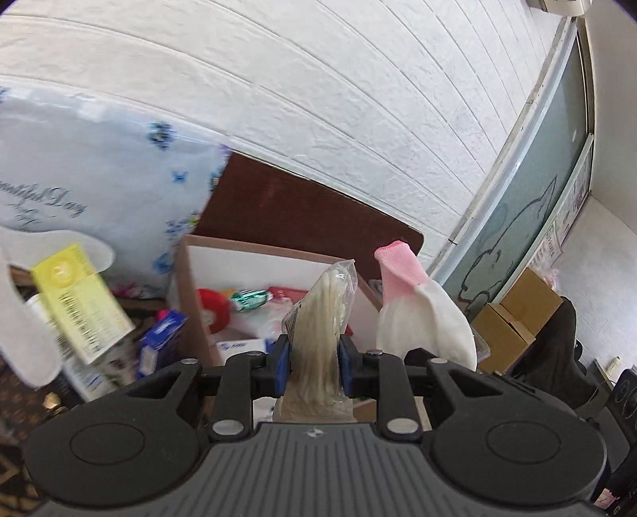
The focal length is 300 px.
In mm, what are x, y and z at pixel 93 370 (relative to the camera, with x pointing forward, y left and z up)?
(232, 230, -106)

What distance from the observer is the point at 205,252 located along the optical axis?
384mm

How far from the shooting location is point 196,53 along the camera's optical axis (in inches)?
10.26

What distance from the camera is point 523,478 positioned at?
3.5cm

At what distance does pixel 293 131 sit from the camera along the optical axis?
0.395 m

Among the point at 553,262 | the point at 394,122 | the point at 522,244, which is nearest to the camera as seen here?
the point at 394,122

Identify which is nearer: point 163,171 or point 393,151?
point 163,171

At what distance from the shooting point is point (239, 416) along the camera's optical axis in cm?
6.4

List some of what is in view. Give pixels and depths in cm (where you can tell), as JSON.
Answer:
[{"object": "open cardboard box", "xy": [187, 286], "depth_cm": 31.1}, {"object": "red tape roll", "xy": [213, 312], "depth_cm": 37.1}, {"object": "white floral plastic bag", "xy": [100, 199], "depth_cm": 27.9}, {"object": "yellow box", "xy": [76, 298], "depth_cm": 22.3}, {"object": "blue box", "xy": [159, 338], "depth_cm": 22.2}, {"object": "white insole", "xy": [24, 338]}]

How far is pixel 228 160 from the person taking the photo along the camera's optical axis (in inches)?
13.44

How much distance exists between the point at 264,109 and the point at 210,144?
93 mm

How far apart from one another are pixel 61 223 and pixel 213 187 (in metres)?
0.210

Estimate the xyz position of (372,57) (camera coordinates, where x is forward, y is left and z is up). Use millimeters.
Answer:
(367, -90, 329)

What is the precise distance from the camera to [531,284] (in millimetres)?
1350

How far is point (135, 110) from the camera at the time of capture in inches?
10.24

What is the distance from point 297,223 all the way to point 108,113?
1.035ft

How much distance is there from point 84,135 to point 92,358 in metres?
0.236

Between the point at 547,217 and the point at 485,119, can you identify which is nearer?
the point at 485,119
